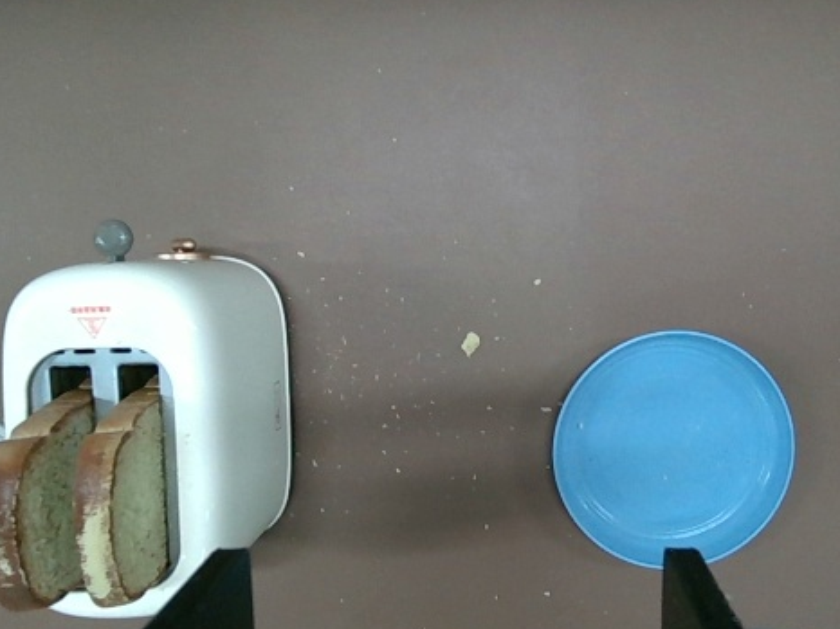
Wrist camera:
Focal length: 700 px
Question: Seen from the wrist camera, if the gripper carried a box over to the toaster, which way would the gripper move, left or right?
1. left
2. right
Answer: 1.

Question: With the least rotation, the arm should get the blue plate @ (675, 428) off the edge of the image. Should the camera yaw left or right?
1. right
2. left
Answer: 2.

